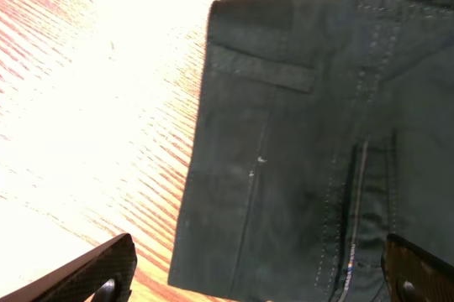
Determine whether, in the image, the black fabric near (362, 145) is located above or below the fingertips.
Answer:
above
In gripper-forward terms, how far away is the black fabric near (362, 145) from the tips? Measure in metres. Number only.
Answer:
0.091
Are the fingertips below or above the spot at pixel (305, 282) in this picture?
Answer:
above
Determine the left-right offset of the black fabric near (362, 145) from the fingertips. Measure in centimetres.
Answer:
6.7 right
